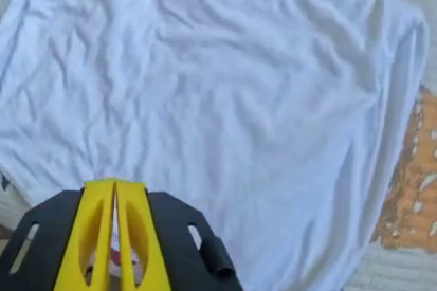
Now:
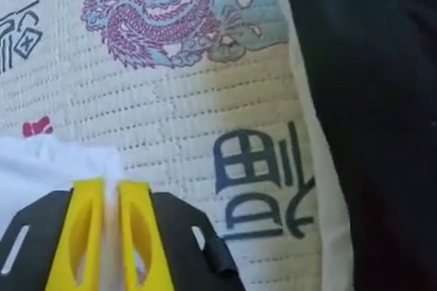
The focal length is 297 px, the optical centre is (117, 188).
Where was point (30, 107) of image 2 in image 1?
out of view
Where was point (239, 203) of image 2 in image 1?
out of view
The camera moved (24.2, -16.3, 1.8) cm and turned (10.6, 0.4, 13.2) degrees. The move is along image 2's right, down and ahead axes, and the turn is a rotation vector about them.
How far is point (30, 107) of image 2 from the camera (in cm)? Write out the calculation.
Same point in image 1: out of view, so can't triangulate
Depth ≈ 20.7 cm
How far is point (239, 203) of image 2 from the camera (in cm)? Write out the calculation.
Same point in image 1: out of view, so can't triangulate
Depth ≈ 15.0 cm
